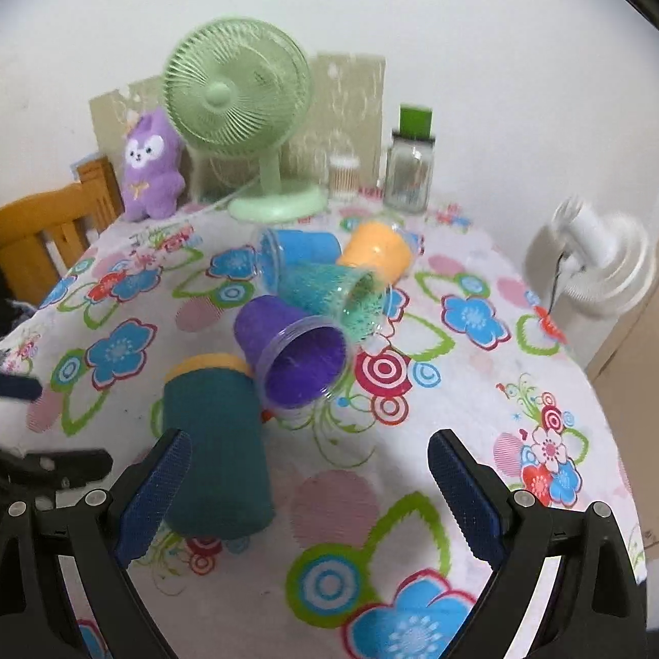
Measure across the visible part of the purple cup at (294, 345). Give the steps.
Actual size ≈ 6.4 cm
Opposite edges: (250, 364), (338, 327)
Size in the image = √((338 − 250)² + (364 − 327)²) = 95 px
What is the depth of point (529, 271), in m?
0.711
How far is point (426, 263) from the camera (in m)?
0.372
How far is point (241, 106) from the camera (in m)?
0.296
